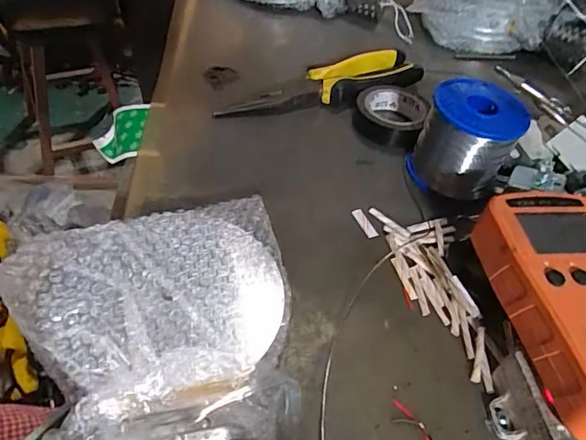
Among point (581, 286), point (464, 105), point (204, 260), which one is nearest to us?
point (581, 286)

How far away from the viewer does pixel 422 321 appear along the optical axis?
0.931 feet

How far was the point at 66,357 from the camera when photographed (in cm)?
20.9

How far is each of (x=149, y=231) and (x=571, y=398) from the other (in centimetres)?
22.4

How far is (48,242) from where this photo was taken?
0.251 meters

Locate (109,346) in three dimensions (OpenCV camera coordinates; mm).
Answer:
(-82, 57, 214)

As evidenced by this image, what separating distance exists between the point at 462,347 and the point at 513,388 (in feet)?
0.122

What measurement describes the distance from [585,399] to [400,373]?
0.088 metres

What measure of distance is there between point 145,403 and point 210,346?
0.117 ft

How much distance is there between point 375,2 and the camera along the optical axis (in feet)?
1.701

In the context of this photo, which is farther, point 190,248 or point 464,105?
point 464,105

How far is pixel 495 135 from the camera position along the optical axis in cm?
31.7

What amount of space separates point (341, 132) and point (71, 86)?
1.431 meters

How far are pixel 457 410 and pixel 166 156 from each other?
0.819ft

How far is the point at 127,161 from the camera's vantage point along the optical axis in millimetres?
352

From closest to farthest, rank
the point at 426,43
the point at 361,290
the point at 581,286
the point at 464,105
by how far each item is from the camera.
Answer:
the point at 581,286 → the point at 361,290 → the point at 464,105 → the point at 426,43

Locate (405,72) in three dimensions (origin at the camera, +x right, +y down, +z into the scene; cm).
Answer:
(10.4, -13.5, 43.8)

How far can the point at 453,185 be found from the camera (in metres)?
0.353

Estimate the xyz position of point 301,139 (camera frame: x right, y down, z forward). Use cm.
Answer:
(0.7, -6.4, 38.4)

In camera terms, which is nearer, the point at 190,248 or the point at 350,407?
the point at 350,407

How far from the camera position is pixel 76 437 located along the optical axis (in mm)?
191

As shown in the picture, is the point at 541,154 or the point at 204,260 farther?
the point at 541,154

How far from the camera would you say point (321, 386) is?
24.9cm
